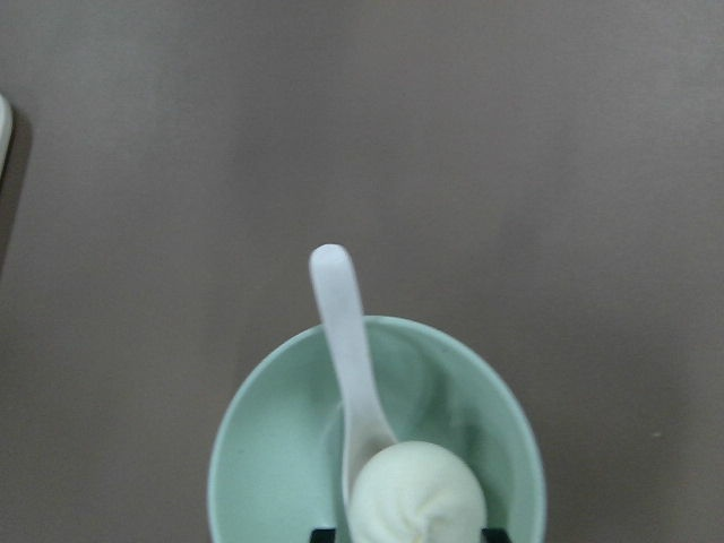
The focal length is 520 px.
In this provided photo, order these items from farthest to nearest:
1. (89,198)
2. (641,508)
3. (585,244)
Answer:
(89,198), (585,244), (641,508)

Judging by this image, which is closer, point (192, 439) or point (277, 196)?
point (192, 439)

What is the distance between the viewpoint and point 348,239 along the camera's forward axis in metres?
0.29

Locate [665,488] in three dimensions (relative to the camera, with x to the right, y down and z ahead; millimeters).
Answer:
(132, 95, 228)

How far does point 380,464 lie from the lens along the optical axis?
0.23 metres

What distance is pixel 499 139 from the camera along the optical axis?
283mm

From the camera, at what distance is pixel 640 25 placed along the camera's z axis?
27.8 cm

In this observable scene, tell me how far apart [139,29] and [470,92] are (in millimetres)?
238

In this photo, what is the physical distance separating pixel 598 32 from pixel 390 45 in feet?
0.38

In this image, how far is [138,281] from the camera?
0.32m

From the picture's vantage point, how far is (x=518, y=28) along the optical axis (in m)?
0.29

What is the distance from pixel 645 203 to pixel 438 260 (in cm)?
10.5

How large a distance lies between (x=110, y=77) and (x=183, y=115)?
7.2 centimetres

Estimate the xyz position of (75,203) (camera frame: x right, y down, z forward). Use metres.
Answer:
(-0.190, -0.044, 0.344)

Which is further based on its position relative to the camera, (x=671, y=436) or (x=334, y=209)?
(x=334, y=209)

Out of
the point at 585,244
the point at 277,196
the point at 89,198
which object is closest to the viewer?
the point at 585,244

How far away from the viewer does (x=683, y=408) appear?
23.3 centimetres

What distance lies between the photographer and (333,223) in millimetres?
295

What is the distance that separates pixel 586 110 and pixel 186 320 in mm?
249

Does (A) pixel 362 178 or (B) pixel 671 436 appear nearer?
(B) pixel 671 436

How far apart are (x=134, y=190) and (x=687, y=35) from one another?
12.97 inches

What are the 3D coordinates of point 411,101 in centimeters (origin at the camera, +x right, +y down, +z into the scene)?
(2.7, -9.7, 30.1)

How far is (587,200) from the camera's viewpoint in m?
0.26
